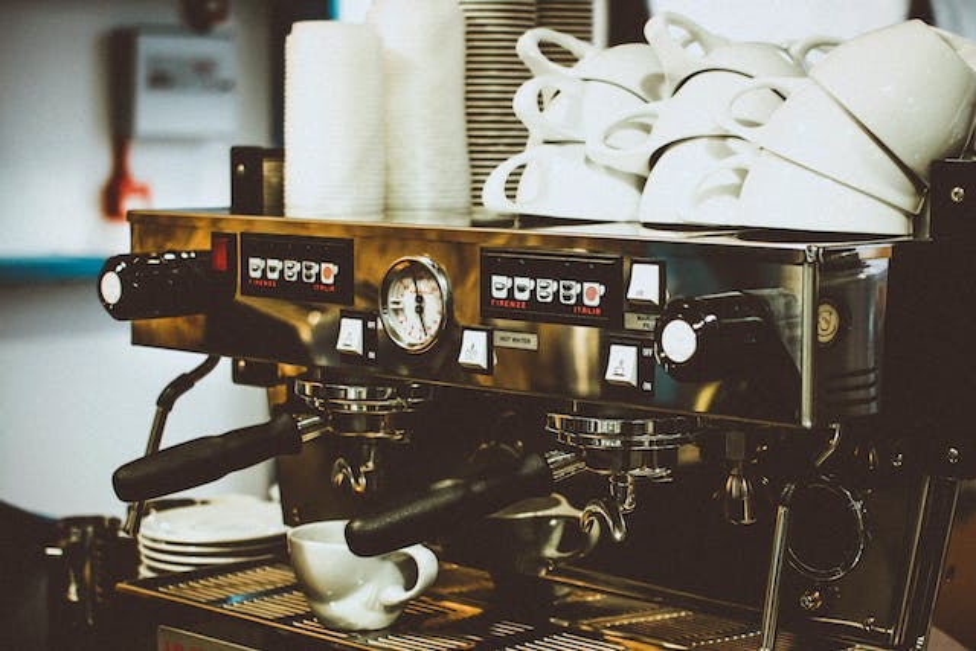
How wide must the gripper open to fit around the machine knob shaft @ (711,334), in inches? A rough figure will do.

About 2 inches

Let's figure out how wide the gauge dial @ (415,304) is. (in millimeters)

About 62 millimeters

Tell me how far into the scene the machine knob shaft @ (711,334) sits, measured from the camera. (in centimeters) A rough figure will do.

About 139 centimeters

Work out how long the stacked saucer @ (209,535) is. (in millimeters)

About 118 millimeters

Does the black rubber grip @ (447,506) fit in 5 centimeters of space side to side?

Yes

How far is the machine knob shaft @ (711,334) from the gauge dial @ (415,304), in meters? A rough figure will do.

About 0.28 meters

